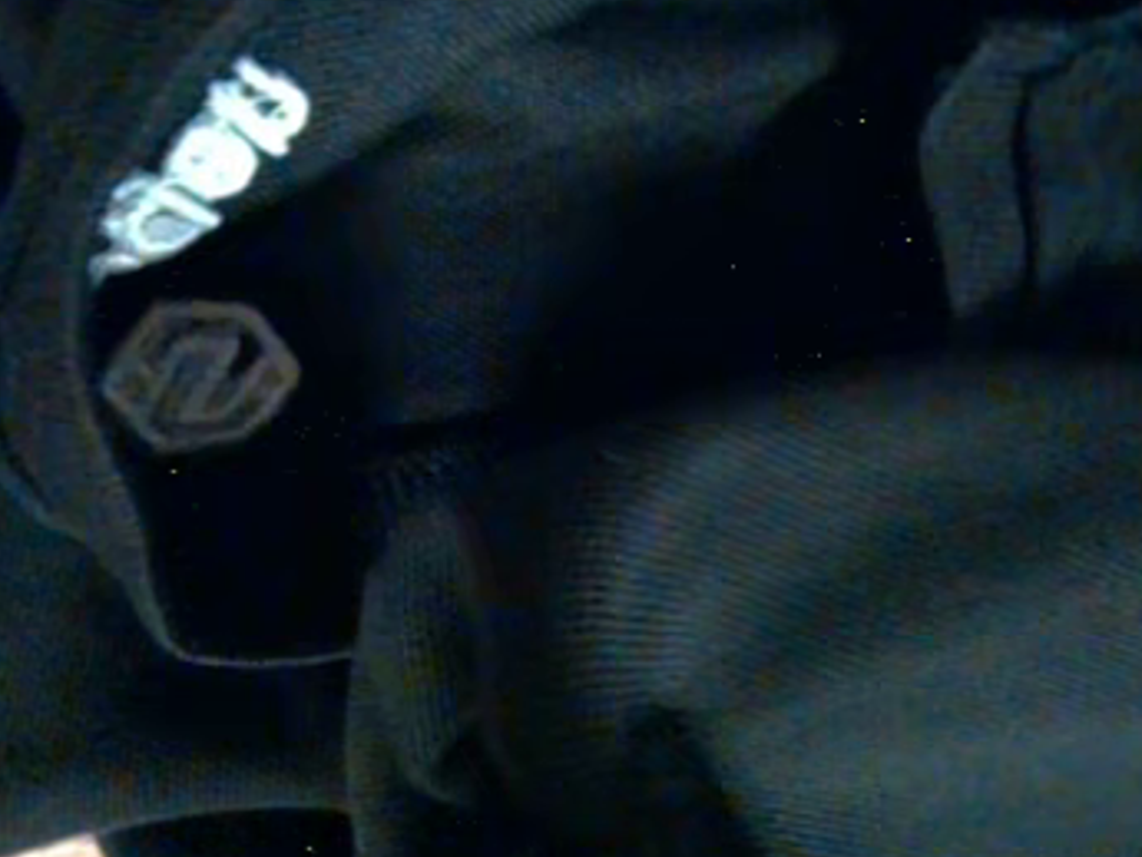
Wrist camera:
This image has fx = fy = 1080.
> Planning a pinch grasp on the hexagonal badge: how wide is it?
1.7 cm
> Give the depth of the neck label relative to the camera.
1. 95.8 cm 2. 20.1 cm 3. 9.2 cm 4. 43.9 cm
3
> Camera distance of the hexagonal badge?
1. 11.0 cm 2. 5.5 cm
1
